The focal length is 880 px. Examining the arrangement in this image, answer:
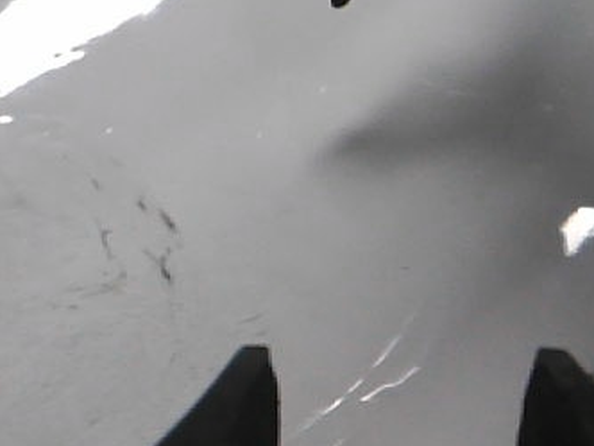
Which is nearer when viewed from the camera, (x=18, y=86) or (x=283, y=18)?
(x=18, y=86)

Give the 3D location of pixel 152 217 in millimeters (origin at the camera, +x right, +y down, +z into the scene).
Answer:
(-35, -2, 223)

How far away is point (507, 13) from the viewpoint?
0.265 meters

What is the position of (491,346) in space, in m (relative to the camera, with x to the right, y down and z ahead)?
(0.051, 0.033, 0.233)

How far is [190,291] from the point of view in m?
0.220

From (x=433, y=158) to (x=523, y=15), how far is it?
60 mm

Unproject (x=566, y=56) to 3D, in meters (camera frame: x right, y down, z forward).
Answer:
(0.084, -0.052, 0.265)

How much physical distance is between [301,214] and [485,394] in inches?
2.64

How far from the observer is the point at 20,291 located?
0.212 m

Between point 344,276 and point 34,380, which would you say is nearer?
point 34,380

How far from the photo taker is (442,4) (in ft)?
0.852

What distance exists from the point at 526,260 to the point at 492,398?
1.56 inches

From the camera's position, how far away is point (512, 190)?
247 millimetres

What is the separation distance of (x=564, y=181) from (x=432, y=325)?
0.062 m

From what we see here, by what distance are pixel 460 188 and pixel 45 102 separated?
11.0cm

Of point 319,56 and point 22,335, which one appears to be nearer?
point 22,335

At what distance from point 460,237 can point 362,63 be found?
0.186 ft

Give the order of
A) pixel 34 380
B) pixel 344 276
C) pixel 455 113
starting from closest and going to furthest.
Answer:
pixel 34 380, pixel 344 276, pixel 455 113

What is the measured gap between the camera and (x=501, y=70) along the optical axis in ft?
0.846

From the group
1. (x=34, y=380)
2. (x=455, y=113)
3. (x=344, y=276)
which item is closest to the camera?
(x=34, y=380)

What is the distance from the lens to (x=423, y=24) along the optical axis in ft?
0.840

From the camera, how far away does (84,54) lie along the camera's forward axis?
23.0cm

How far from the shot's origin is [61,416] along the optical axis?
0.207m
